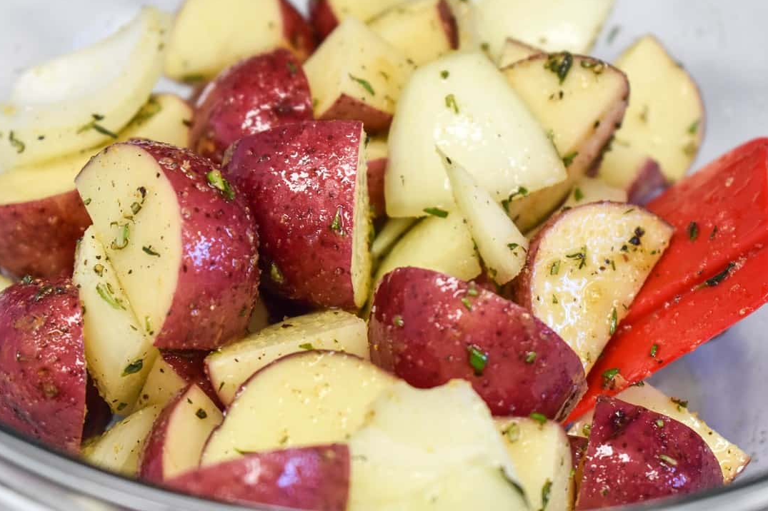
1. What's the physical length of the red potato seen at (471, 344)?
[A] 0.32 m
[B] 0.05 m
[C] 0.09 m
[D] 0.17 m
[B]
